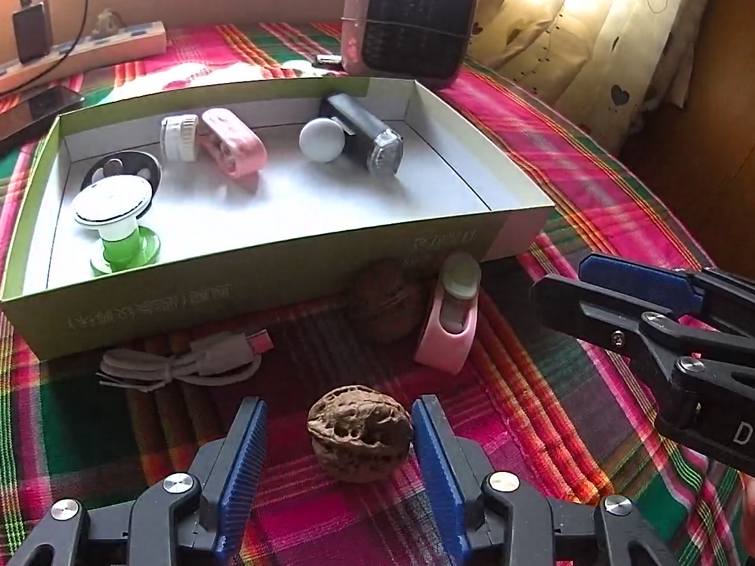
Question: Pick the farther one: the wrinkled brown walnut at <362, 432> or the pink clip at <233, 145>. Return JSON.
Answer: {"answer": "pink clip"}

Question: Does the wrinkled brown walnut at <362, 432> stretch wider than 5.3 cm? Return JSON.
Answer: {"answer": false}

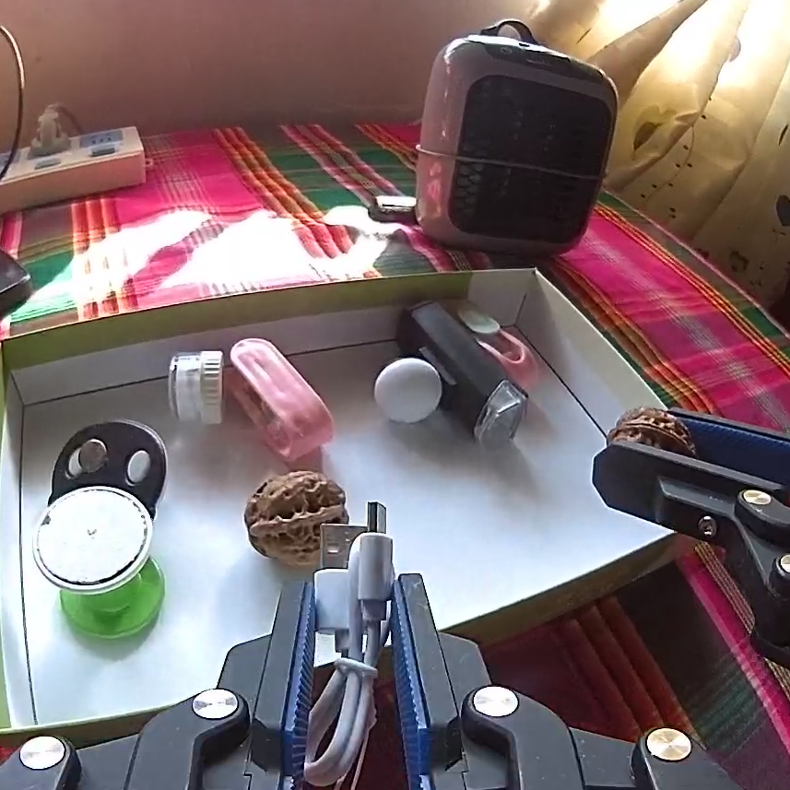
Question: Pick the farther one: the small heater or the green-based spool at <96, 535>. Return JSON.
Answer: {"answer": "small heater"}

